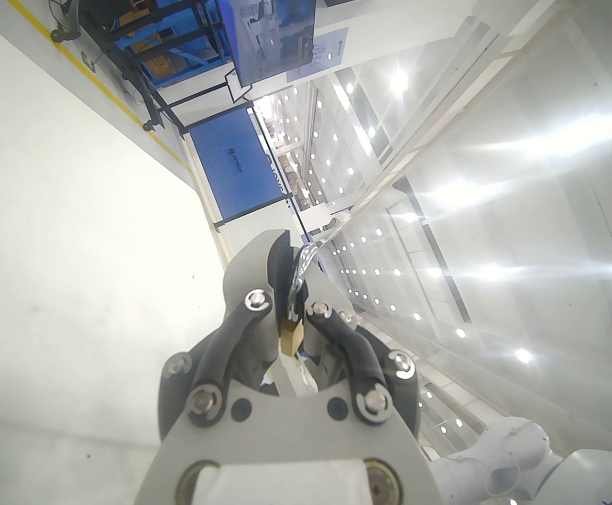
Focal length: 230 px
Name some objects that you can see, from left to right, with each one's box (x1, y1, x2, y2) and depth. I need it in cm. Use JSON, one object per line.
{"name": "brown cardboard box", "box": [120, 9, 174, 79], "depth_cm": 226.8}
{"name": "blue partition panel", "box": [189, 108, 283, 219], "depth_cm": 321.9}
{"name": "blue display screen", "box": [218, 0, 316, 87], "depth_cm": 191.1}
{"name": "brown cardboard box", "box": [281, 320, 304, 357], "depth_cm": 11.1}

